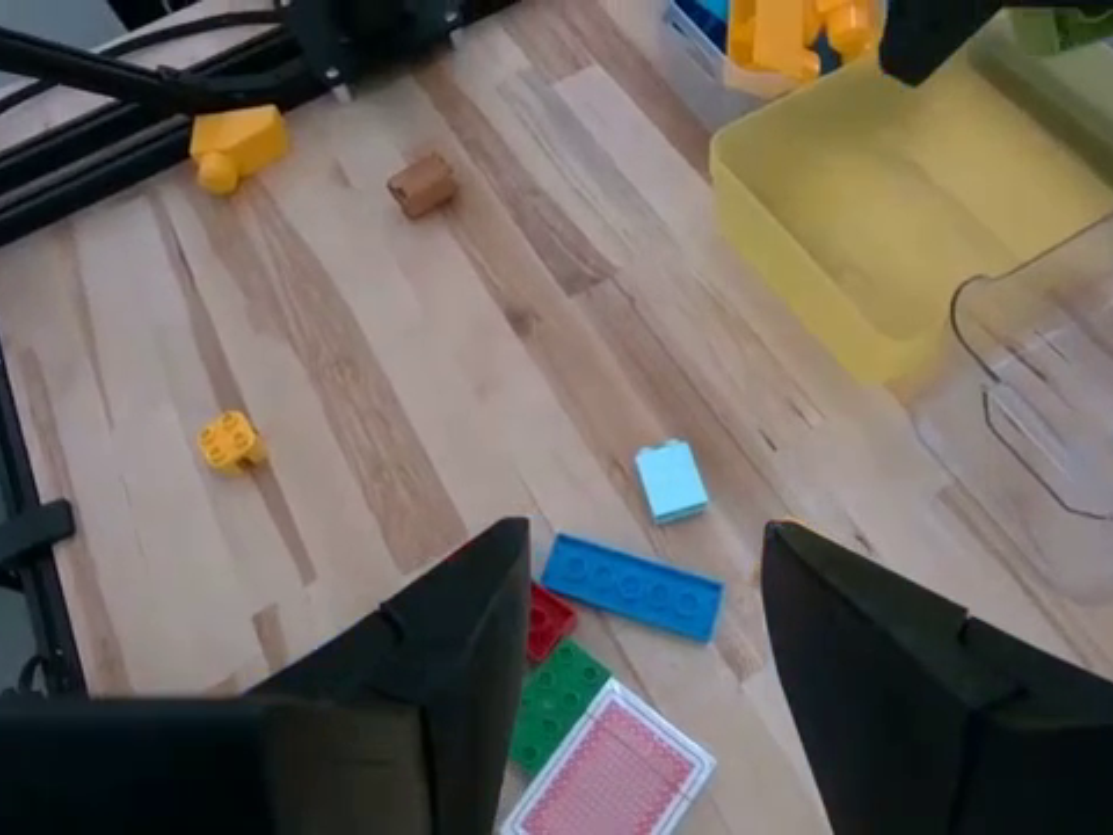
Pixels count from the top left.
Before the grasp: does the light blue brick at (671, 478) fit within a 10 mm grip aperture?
no

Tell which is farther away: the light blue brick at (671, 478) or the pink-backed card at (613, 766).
the light blue brick

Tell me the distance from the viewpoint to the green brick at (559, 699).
38.4 cm

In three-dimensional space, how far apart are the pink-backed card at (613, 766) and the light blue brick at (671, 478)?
15.5 cm

